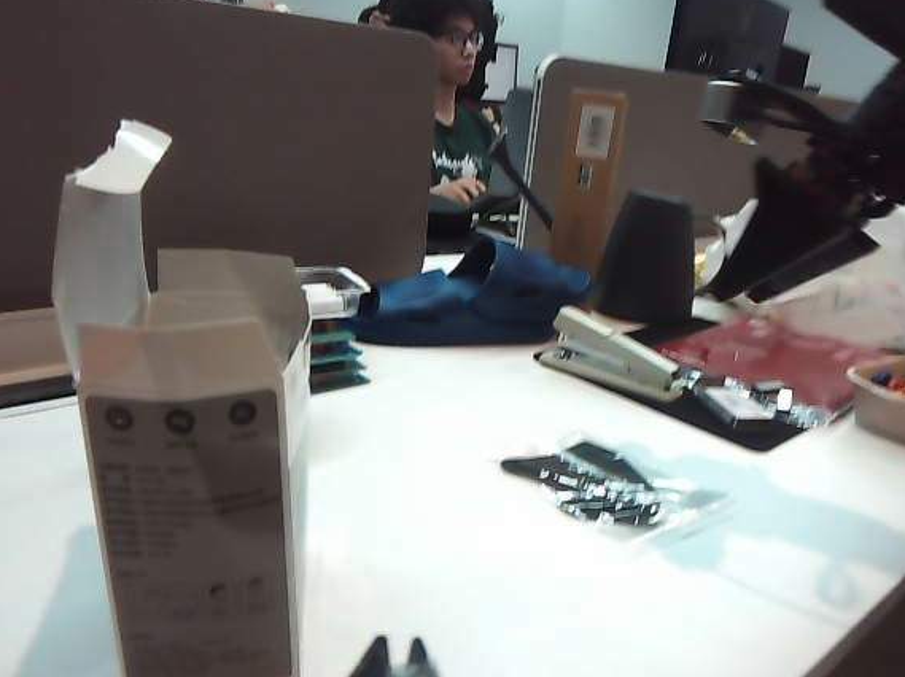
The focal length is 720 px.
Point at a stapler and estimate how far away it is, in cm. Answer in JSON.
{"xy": [597, 353], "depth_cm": 78.6}
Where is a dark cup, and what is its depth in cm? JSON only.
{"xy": [646, 274], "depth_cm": 100.4}
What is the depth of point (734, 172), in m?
1.268
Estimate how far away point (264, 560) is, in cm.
32.0
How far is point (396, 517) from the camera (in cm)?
50.5
